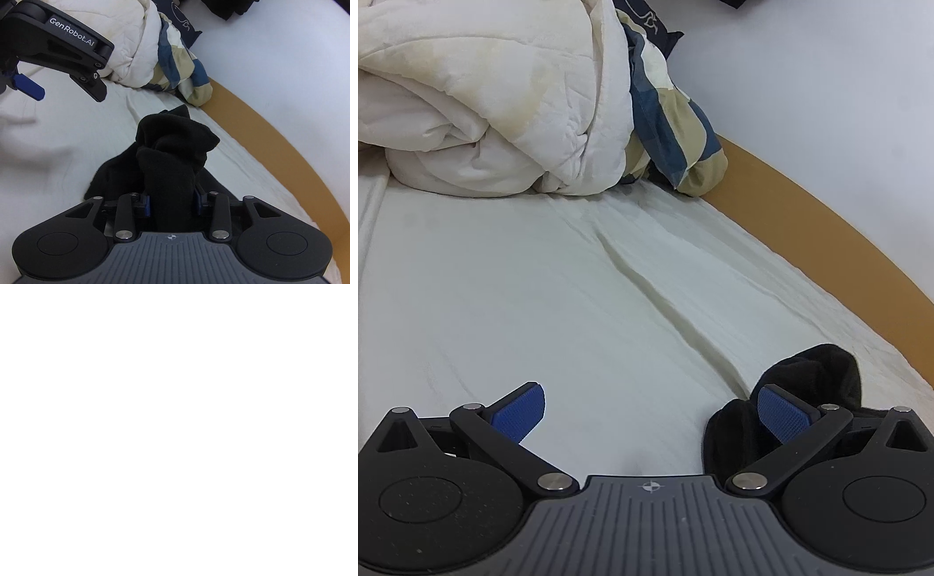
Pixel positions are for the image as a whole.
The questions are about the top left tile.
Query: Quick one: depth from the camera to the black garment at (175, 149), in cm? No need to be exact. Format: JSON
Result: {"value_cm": 12}
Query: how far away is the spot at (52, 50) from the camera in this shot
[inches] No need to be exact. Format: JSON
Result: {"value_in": 3}
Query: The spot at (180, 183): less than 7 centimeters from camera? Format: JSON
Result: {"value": false}
